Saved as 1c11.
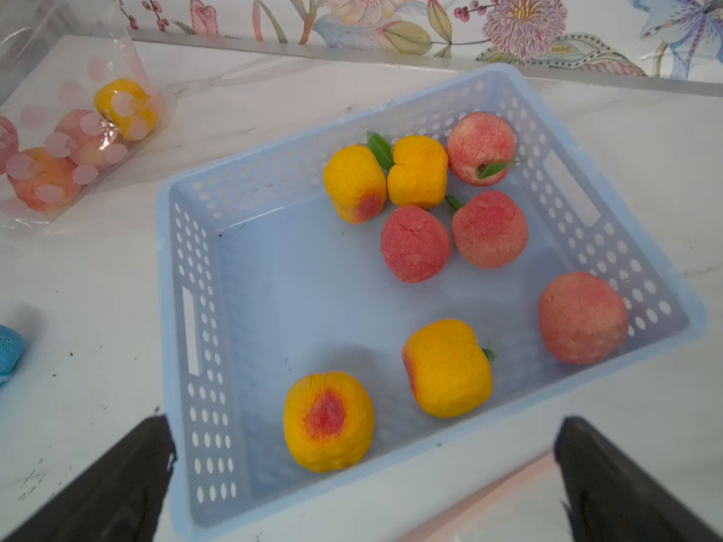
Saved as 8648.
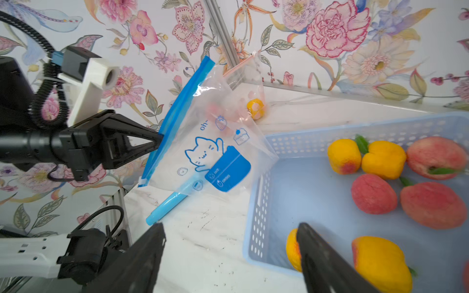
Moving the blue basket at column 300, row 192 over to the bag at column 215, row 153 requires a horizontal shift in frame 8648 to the left.
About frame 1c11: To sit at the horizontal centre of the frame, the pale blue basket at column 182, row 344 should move right.
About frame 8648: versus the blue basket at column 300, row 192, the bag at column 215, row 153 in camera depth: closer
